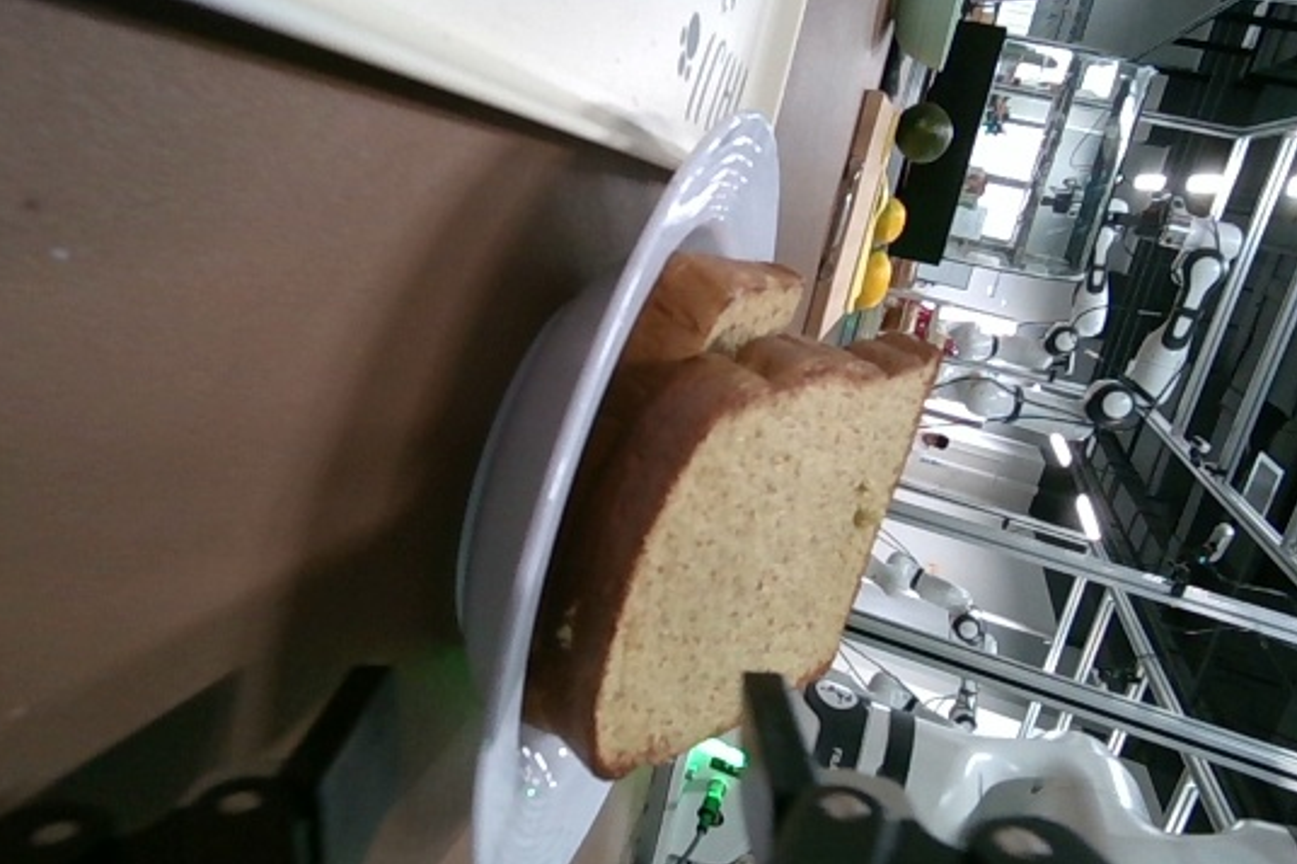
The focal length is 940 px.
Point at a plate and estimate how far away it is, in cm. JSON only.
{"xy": [535, 792], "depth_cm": 23.8}
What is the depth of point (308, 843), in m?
0.119
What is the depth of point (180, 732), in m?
0.135
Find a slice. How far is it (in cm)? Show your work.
Position in the image: (724, 526)
Endpoints: (635, 766), (792, 337)
Apparent size = √((792 − 635)² + (766 − 337)²) = 457 px
True size ≈ 11.3 cm
Distance = focal length × true size ÷ apparent size = 940 × 11.3 ÷ 457 = 23.2 cm
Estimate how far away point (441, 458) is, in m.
0.195
